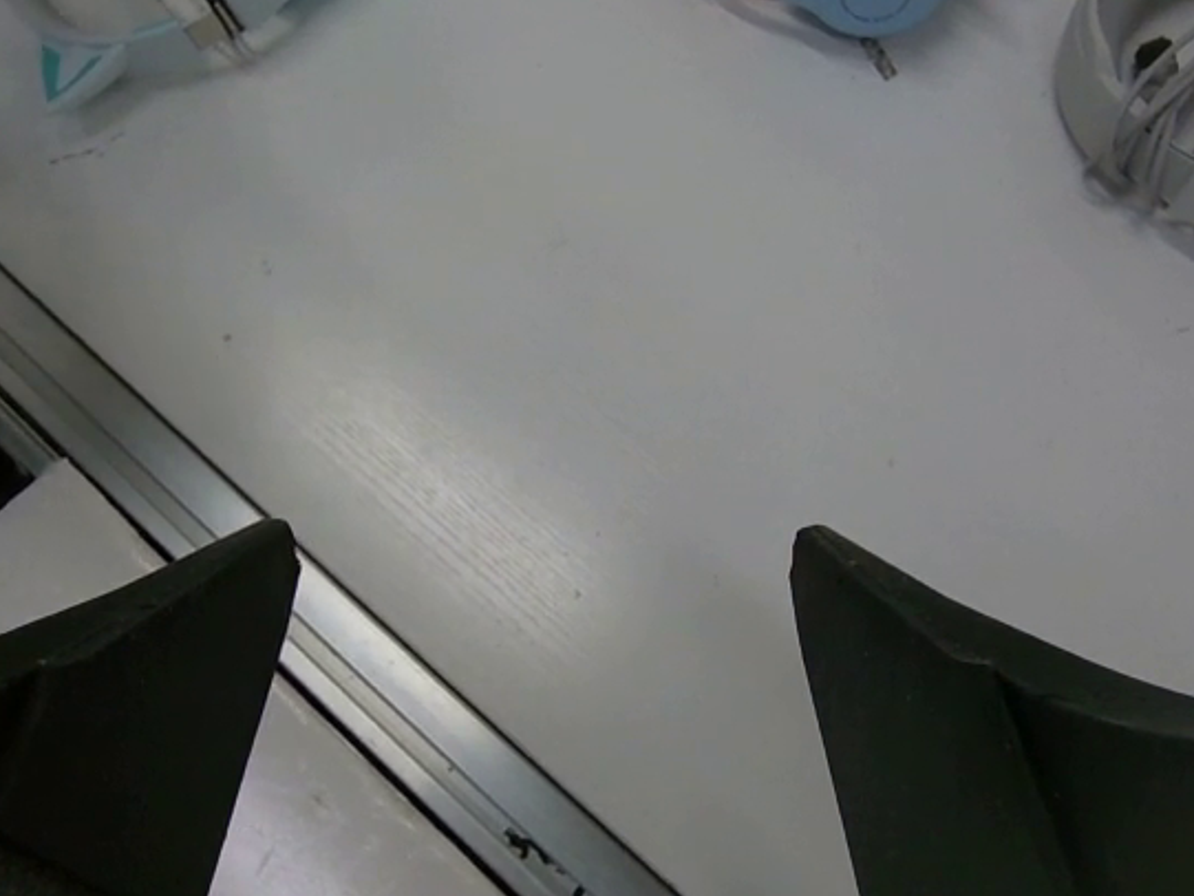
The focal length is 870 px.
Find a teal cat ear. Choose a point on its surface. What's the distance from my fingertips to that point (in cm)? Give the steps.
Where the fingertips would meet: at (539, 544), depth: about 14.9 cm
Teal cat ear: at (80, 73), depth: about 43.1 cm
Ahead = object depth - fingertip depth = 43.1 - 14.9 = 28.2 cm
Right of the fingertips: about -24.2 cm
Down from the fingertips: about -20.0 cm
Straight-line distance = sqrt(ahead^2 + right^2 + down^2) = sqrt(28.2^2 + (-24.2)^2 + (-20.0)^2) = 42.2 cm
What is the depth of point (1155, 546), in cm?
36.8
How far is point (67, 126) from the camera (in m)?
0.45
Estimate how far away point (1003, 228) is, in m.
0.42
